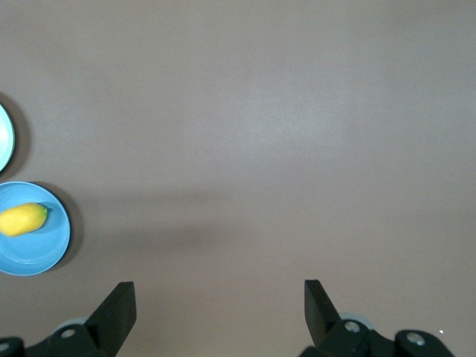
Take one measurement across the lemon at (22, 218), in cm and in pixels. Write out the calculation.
True size ≈ 5.5 cm
Edge pixels: (18, 205), (27, 232)
Apparent size = sqrt((27 - 18)^2 + (232 - 205)^2) = 28 px
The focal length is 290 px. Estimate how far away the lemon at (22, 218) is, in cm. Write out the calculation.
Distance from the camera = focal length * true size / apparent size = 290 * 5.5 / 28 = 57.0 cm
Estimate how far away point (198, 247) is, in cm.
62.5
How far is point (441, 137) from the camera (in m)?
0.60
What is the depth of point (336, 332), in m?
0.10
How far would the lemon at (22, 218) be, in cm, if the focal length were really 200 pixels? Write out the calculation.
Distance from the camera = focal length * true size / apparent size = 200 * 5.5 / 28 = 39.3 cm
